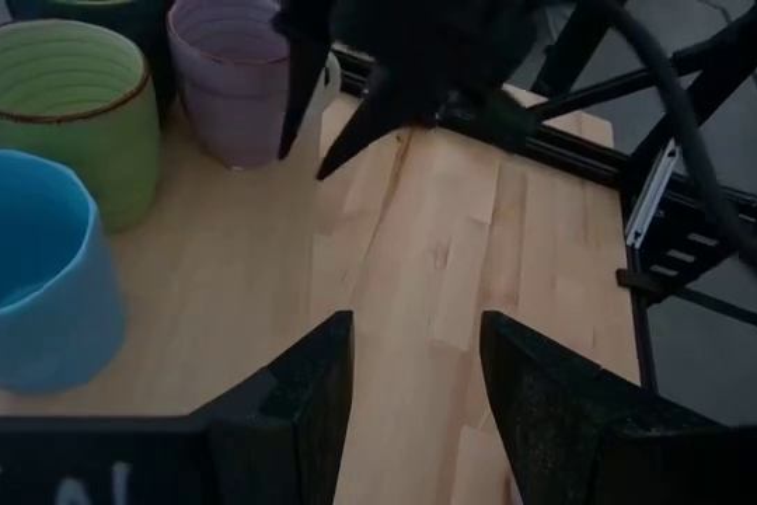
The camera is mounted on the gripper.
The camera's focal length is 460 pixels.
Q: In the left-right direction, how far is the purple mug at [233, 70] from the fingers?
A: left 10.1 cm
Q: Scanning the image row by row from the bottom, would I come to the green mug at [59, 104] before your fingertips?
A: no
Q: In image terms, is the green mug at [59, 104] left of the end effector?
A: yes
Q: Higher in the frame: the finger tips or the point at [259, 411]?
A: the finger tips
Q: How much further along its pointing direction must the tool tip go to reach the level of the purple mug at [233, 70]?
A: 19.8 cm
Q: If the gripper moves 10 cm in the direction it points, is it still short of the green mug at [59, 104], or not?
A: yes
